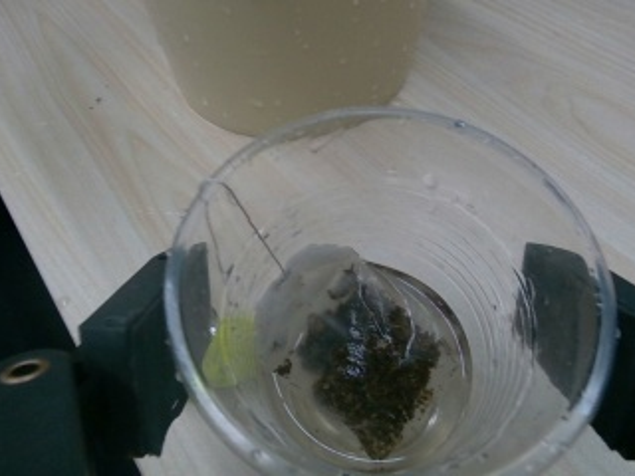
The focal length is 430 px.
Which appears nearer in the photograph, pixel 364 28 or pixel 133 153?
pixel 364 28

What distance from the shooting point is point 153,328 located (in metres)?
0.072

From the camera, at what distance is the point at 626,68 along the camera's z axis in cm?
23.7

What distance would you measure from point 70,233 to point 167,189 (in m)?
0.045

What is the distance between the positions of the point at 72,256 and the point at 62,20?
0.619 ft

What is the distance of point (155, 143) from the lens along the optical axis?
0.217 meters

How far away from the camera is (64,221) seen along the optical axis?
192 mm

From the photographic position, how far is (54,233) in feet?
0.621

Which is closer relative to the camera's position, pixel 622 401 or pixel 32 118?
pixel 622 401

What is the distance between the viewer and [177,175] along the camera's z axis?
20.5cm

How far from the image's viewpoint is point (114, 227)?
0.190 meters

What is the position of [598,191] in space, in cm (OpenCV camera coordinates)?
(12.7, -2.1, 19.2)

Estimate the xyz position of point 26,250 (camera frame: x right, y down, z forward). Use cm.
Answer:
(-12.9, 0.6, 19.3)

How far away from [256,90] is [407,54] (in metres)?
0.081

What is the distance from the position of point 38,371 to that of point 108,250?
132 mm

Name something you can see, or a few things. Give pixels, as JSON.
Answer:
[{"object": "wet tea bag", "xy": [352, 348]}, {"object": "clear cup", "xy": [391, 298]}]

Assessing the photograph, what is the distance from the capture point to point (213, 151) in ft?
0.695

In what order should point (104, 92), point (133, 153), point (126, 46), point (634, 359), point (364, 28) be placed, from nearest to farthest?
point (634, 359)
point (364, 28)
point (133, 153)
point (104, 92)
point (126, 46)
